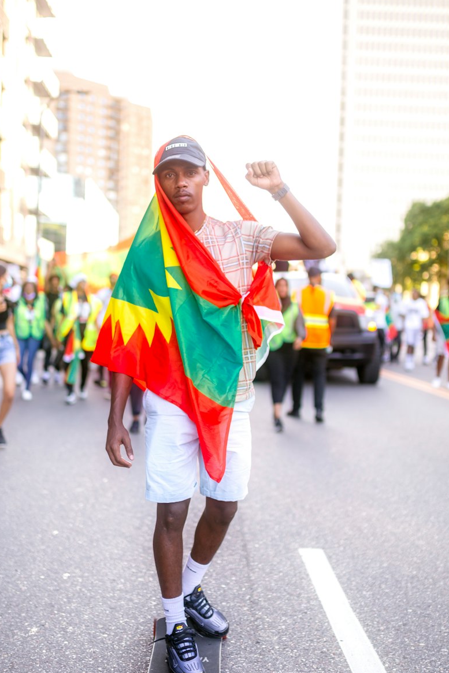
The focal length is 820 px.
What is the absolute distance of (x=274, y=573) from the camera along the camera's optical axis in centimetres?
428

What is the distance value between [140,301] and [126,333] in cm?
13

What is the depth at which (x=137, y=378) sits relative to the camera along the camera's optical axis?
301cm

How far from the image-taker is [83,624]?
138 inches

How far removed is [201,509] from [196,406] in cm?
290

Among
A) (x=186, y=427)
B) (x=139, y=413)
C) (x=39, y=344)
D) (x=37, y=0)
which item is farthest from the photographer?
(x=37, y=0)

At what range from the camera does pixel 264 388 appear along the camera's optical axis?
14787mm

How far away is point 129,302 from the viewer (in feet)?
9.96

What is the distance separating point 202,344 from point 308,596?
163cm

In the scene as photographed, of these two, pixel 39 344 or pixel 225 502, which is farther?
pixel 39 344

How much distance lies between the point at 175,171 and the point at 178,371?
0.74 metres

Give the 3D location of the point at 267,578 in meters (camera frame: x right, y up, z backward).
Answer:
(0.22, -1.24, -4.20)

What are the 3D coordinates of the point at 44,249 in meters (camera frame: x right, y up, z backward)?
(-13.64, 6.60, -61.96)

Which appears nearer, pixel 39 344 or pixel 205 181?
pixel 205 181

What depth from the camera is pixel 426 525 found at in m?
5.36

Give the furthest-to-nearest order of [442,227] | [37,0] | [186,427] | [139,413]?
1. [442,227]
2. [37,0]
3. [139,413]
4. [186,427]

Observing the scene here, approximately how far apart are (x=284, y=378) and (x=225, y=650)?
6.86m

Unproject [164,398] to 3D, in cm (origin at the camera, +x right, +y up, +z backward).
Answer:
(-22, -22, -295)

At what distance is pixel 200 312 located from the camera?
296cm

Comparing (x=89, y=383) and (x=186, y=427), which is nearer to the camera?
(x=186, y=427)

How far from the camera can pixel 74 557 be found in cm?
450

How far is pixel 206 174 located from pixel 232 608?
196cm

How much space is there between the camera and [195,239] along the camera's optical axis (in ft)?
9.63
